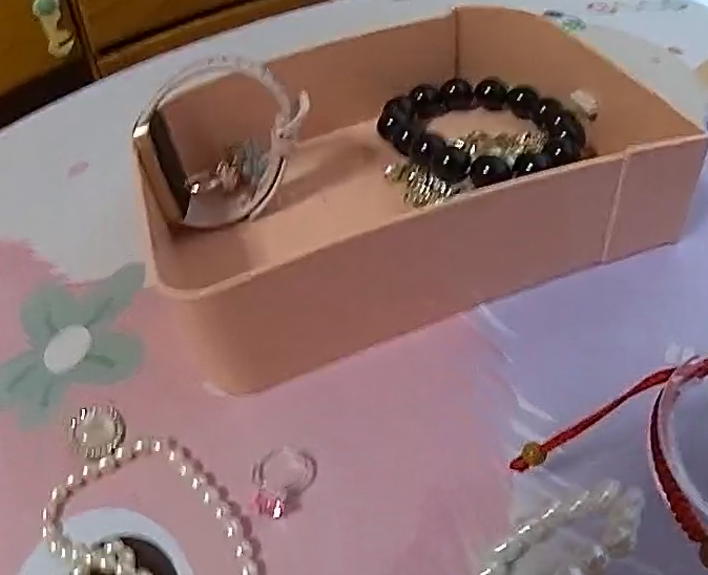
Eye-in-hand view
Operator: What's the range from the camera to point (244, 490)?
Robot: 175 millimeters
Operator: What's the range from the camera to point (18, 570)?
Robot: 168 millimeters
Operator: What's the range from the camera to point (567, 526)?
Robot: 124 millimeters
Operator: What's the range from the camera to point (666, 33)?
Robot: 357 millimeters
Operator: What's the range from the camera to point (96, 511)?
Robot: 178 millimeters
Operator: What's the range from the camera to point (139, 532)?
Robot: 171 millimeters
